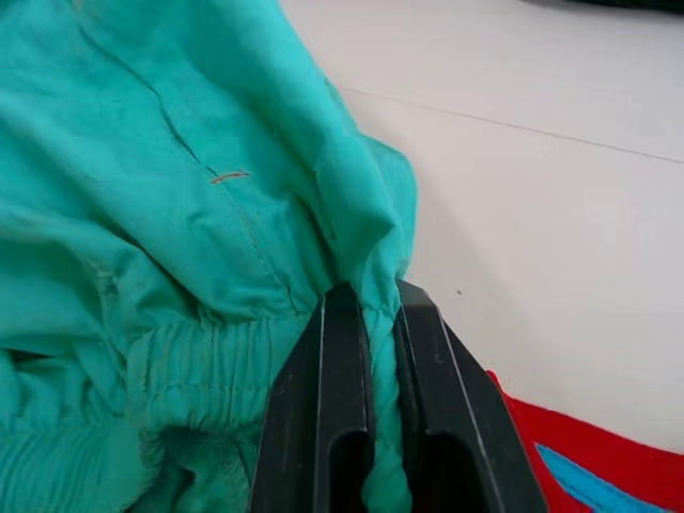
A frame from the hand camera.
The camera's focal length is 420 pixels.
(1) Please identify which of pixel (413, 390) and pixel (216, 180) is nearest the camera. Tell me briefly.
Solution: The closer one is pixel (413, 390).
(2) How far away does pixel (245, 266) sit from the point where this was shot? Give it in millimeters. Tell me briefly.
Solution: It's 98 millimetres away.
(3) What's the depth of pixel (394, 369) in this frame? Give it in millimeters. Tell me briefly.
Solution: I'd estimate 66 millimetres.
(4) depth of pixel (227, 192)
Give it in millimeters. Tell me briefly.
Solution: 107 millimetres.
